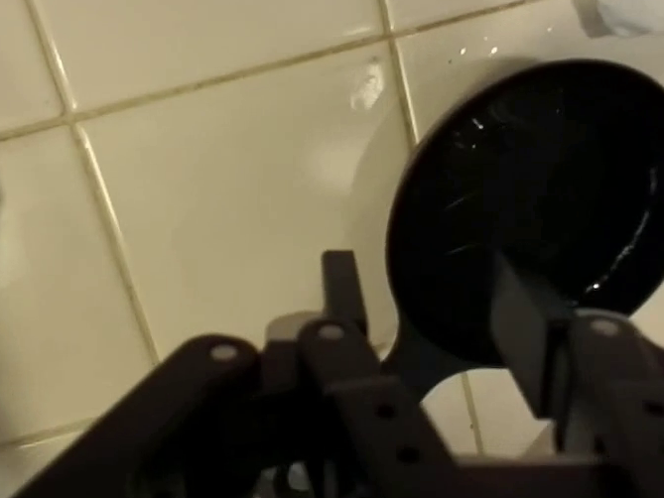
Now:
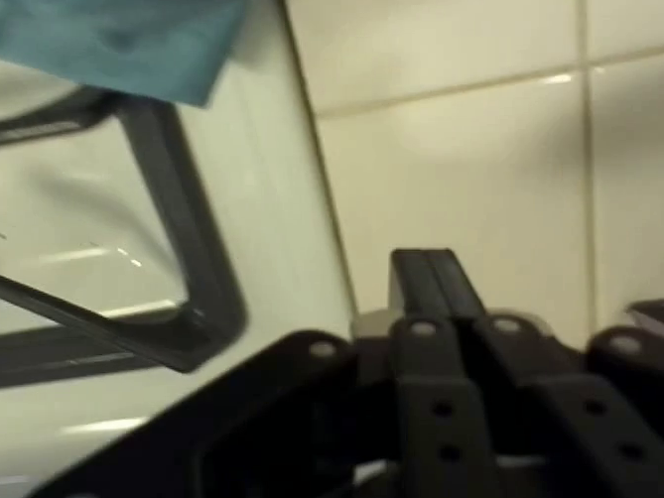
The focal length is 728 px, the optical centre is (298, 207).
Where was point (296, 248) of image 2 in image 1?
out of view
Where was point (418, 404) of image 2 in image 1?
on the gripper
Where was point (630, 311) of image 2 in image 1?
out of view
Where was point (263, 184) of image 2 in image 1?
out of view
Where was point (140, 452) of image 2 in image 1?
on the gripper
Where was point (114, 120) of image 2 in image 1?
out of view
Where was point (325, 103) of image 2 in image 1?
out of view
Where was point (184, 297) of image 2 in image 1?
out of view
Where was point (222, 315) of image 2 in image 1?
out of view
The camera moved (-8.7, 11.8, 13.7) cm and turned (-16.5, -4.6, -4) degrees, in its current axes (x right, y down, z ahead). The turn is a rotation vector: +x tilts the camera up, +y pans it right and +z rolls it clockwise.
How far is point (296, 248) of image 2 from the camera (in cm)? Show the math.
Match in image 1: out of view, so can't triangulate
Estimated depth ~ 26.6 cm
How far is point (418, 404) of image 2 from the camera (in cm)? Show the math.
Match in image 1: it moves with the camera, so can't triangulate
Estimated depth ~ 9.9 cm
